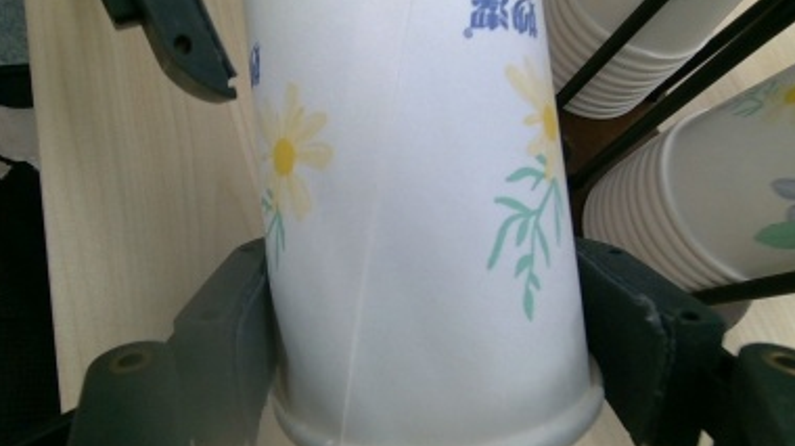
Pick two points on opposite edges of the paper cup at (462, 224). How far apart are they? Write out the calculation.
Actual size ≈ 5.1 cm
Edges: (266, 240), (569, 216)
Size in pixels = sqrt((569 - 266)^2 + (240 - 216)^2) = 304 px
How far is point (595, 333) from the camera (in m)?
0.09
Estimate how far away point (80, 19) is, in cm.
21.7
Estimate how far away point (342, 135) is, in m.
0.07
